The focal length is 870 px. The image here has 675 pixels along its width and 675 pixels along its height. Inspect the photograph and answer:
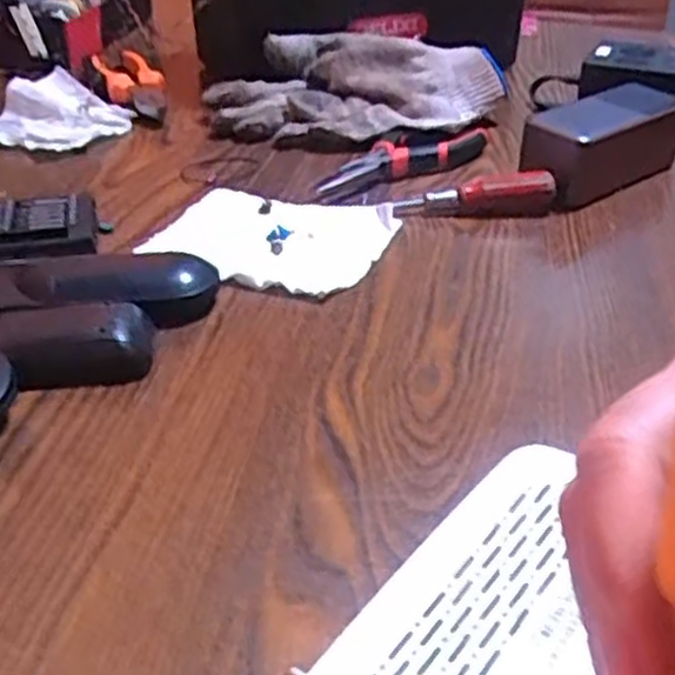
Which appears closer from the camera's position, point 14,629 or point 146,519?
point 14,629

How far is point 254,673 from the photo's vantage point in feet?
0.932

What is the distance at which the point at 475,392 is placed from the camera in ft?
1.340

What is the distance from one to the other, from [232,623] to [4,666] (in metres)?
0.072

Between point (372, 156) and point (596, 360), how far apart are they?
0.768 ft

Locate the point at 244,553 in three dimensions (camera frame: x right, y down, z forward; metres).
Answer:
(-0.034, 0.080, 0.327)

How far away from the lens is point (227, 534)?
13.16 inches

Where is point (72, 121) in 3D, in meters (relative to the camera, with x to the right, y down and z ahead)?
(-0.192, -0.157, 0.655)

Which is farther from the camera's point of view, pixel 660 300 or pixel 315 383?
pixel 660 300

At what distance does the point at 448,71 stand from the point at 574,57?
0.265 metres

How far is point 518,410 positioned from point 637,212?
23.9cm

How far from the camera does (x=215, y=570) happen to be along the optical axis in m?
0.321

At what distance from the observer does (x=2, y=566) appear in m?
0.321

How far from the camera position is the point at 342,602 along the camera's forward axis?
0.308 metres

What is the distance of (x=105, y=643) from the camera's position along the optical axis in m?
0.294

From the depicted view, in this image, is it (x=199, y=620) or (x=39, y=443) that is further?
(x=39, y=443)

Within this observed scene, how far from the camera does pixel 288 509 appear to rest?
1.130ft

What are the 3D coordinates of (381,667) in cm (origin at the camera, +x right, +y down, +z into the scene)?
(1.3, 9.5, 24.8)

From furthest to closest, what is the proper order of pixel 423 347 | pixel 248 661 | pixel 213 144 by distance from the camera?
pixel 213 144
pixel 423 347
pixel 248 661

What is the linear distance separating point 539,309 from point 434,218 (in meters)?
0.122

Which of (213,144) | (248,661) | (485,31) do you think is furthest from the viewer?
(485,31)

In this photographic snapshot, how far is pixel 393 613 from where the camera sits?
0.265 metres

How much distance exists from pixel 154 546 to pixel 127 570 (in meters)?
0.014
